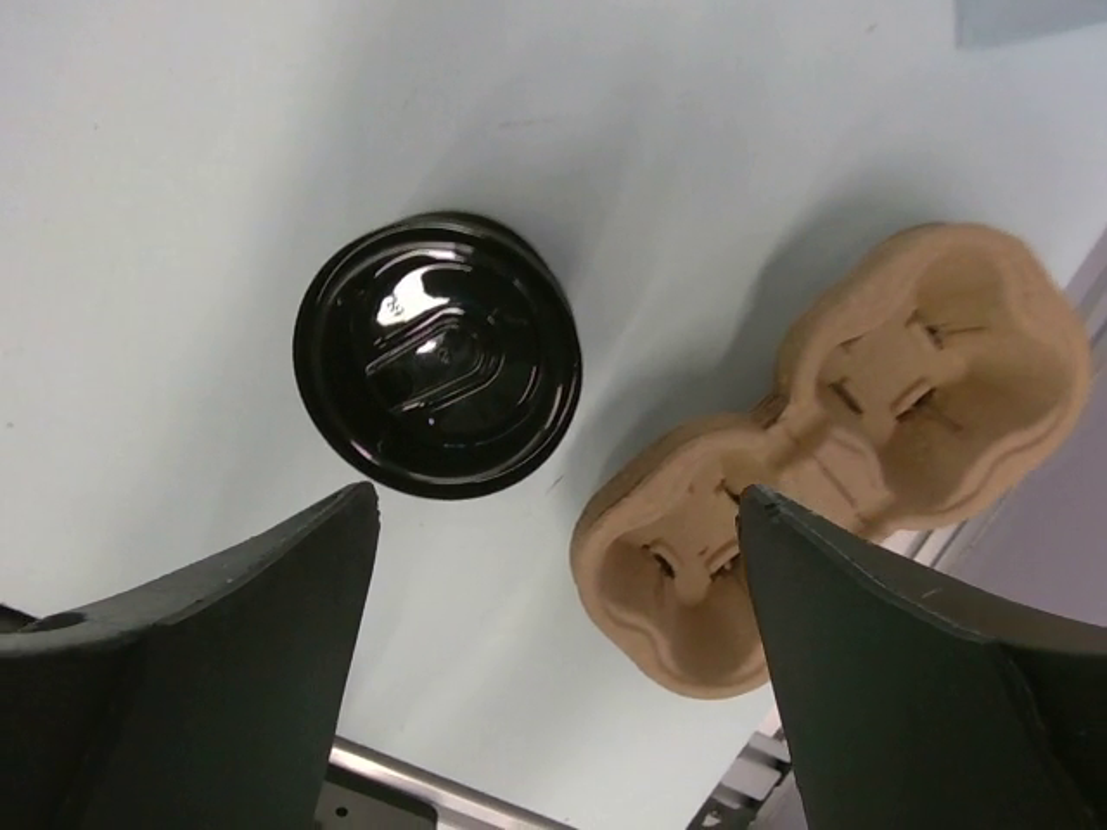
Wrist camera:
Prompt: 4 centimetres: is the glossy black sip lid at <438, 355> wider than that?
Response: Yes.

Prompt: How far does the brown pulp carrier at <831, 450> lie from the point of view of this shot? A rough figure will do. Write numbers in words.
Response: Twenty-five centimetres.

Prompt: How far off is the glossy black sip lid at <438, 355> from whoever took this picture? A rough figure will do. Write numbers in words.
Response: Twenty-two centimetres.

